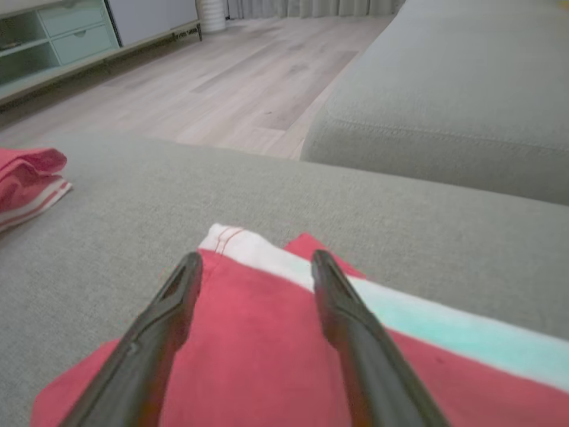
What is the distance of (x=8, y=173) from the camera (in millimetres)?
207

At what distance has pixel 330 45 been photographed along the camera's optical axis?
222.0 centimetres

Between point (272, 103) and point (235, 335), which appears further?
point (272, 103)

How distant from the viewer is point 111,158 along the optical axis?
0.32m

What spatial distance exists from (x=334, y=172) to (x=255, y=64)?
6.429ft

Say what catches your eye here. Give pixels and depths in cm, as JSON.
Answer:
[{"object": "low cabinet", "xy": [20, 53], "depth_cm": 151.9}, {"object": "folded garment", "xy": [257, 343], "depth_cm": 12.9}]

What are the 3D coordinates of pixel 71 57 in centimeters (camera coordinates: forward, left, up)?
(168.2, 128.8, 95.4)

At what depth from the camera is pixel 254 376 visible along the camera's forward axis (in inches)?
4.68

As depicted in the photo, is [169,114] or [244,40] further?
[244,40]

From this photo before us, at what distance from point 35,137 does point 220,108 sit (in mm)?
916

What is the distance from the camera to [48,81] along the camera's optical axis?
5.908 ft

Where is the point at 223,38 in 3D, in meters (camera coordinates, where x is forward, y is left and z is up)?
(2.750, 0.569, 1.609)

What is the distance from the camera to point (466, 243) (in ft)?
0.63

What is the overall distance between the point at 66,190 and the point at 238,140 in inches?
37.14

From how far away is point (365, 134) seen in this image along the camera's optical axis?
17.42 inches

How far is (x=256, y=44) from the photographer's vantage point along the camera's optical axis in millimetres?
2421

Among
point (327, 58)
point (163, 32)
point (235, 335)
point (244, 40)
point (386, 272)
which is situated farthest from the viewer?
point (244, 40)

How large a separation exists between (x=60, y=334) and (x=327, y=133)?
0.42 m
